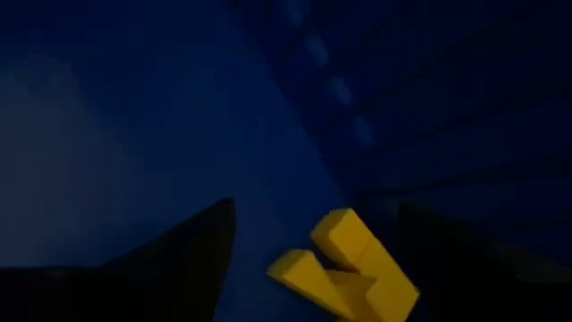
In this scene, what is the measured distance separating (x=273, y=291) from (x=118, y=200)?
11.9 cm

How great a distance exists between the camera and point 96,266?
0.163 metres

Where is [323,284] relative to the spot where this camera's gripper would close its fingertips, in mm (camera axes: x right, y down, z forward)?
(12, 61, 78)

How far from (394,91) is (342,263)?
0.123 m

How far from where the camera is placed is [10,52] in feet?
0.549

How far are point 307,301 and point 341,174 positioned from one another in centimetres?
10.1

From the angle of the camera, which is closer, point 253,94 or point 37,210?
point 37,210

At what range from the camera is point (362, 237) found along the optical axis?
20.2 centimetres

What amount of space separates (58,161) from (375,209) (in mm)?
217

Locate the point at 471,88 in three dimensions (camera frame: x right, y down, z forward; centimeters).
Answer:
(9.4, -3.7, 14.6)

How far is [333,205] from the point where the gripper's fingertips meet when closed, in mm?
139

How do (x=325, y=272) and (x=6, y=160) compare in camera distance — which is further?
(x=325, y=272)

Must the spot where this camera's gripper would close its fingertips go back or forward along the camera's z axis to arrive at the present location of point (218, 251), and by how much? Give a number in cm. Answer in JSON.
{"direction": "back", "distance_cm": 2.2}

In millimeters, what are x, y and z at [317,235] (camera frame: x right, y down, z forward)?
(22, 55, 216)

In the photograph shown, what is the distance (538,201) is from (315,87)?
0.151m

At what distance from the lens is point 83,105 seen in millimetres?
179

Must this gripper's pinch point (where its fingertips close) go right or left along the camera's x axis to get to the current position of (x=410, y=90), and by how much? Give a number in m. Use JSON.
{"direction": "right", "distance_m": 0.062}

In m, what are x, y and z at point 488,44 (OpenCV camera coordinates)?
(0.093, -0.055, 0.133)

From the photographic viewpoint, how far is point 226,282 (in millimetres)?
191

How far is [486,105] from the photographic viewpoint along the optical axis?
144 millimetres

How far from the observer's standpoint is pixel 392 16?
158mm

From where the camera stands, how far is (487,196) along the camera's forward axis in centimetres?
16.3

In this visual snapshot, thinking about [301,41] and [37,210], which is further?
[301,41]

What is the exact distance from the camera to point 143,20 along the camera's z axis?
0.682 ft

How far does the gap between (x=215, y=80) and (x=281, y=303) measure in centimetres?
17.2
